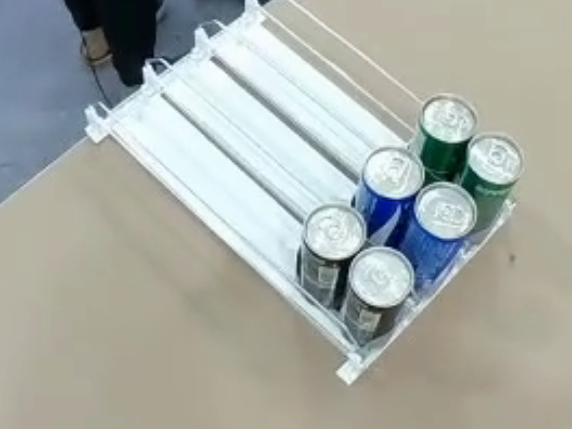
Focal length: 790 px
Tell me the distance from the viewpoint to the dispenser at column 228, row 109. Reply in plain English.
Looking through the camera, the dispenser at column 228, row 109 is about 82.2 cm away.
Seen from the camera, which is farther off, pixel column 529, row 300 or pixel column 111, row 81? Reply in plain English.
Of pixel column 529, row 300 and pixel column 111, row 81, the more remote from the camera is pixel column 111, row 81.
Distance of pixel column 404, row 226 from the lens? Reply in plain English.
Along the camera's viewing axis, pixel column 404, row 226 is 67.2 cm out.
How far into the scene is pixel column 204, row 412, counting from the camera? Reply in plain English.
Pixel column 204, row 412 has a depth from the camera of 68.2 cm.
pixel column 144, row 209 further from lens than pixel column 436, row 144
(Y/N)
Y
